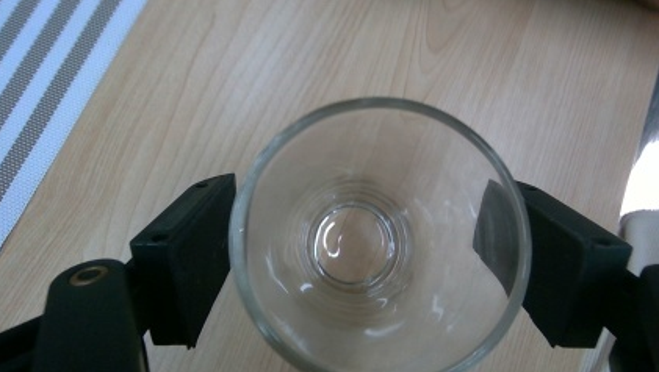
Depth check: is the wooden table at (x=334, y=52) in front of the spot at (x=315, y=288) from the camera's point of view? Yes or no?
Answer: no
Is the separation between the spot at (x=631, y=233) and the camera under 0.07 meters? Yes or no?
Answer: no
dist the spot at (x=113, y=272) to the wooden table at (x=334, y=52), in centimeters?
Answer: 16.9 centimeters
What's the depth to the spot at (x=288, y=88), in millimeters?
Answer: 194 millimeters
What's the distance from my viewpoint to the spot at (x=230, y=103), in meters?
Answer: 0.193 meters
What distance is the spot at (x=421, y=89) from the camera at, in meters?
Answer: 0.194 meters
